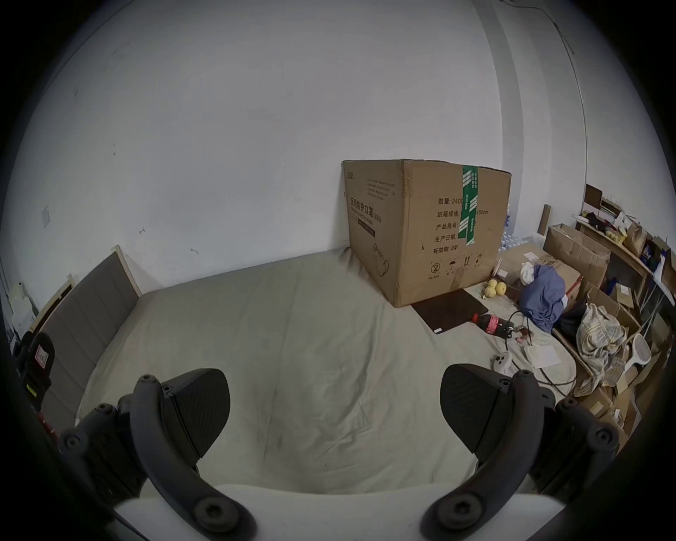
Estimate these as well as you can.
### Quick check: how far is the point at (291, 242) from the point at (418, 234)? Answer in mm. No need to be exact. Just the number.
759

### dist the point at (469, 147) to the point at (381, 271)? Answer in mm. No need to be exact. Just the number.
1235

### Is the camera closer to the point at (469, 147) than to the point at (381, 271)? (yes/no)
no

